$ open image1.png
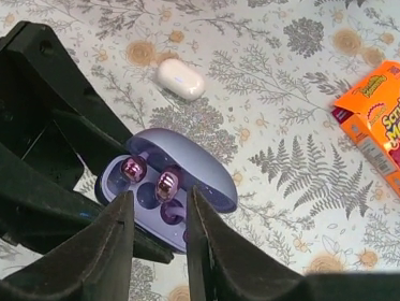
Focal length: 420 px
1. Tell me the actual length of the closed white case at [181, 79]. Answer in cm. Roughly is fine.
Roughly 7 cm
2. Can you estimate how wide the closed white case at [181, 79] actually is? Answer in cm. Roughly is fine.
Roughly 4 cm
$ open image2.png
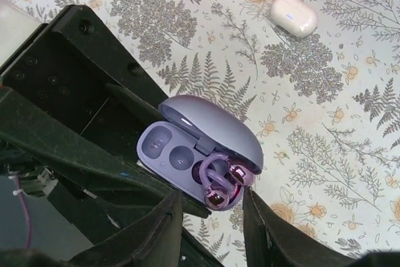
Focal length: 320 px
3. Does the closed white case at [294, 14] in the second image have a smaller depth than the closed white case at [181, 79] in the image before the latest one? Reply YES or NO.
YES
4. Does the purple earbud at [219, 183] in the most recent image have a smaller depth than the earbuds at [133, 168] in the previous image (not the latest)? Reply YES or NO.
YES
